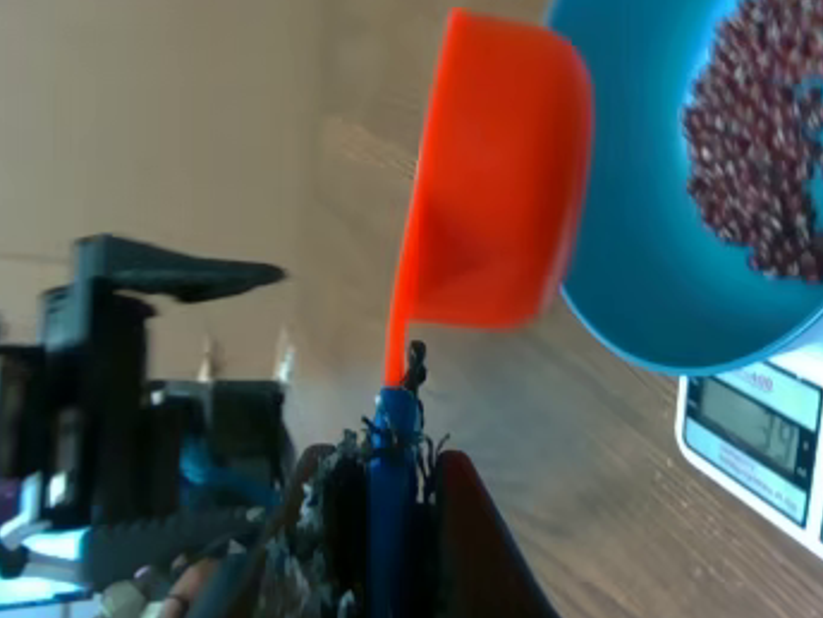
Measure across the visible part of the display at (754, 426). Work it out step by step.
Actual span ≈ 4.4 cm
Edge pixels: (701, 396), (795, 449)
Span in the image = √((795 − 701)² + (449 − 396)²) = 108 px
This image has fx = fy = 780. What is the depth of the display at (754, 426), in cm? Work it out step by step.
Distance = focal length × actual span ÷ span in the image = 780 × 4.4 ÷ 108 = 31.8 cm
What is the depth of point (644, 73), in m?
0.315
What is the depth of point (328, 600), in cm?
6.0
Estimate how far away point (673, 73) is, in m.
0.313
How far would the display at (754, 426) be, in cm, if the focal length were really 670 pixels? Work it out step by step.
Distance = focal length × actual span ÷ span in the image = 670 × 4.4 ÷ 108 = 27.3 cm
